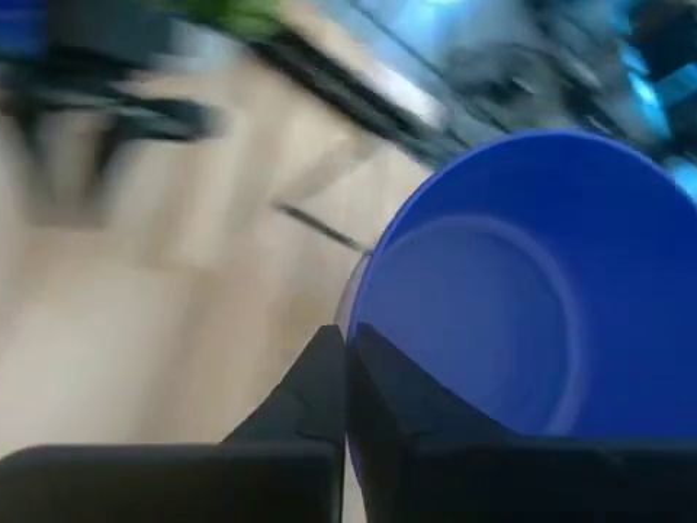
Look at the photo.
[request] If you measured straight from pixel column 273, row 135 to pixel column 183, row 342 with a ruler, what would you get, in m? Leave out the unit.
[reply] 0.272
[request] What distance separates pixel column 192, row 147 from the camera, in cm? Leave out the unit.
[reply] 46.3
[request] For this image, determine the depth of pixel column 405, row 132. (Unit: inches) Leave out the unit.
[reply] 27.3
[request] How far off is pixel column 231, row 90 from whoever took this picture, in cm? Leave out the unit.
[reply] 52.6
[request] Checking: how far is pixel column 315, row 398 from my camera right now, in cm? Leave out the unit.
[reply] 6.9
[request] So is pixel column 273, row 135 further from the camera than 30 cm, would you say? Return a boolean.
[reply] true
